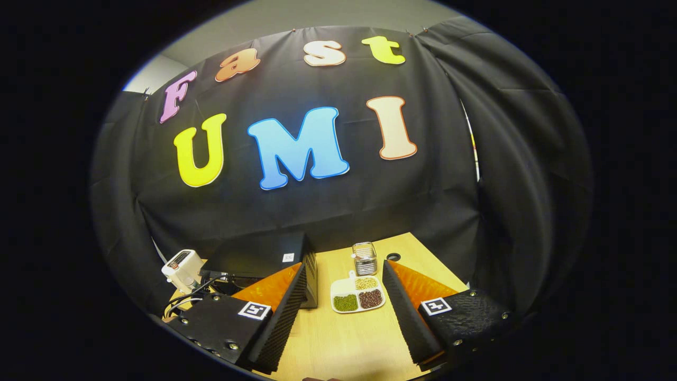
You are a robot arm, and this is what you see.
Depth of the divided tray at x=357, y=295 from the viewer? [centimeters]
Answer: 42.7
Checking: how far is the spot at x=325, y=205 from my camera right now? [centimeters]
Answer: 65.2
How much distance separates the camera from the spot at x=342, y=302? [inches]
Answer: 16.1
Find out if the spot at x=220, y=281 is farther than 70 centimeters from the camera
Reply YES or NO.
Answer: NO
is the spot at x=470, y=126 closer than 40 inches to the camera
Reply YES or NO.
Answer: YES
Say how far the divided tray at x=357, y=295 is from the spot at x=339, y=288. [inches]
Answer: 2.7
